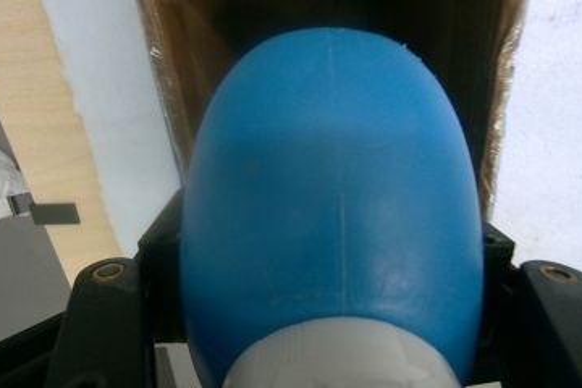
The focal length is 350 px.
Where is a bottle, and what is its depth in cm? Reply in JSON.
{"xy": [330, 194], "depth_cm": 6.3}
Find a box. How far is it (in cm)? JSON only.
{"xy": [175, 97], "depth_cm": 10.5}
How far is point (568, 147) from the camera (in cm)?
26.5
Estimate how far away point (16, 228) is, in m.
1.081
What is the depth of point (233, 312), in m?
0.063
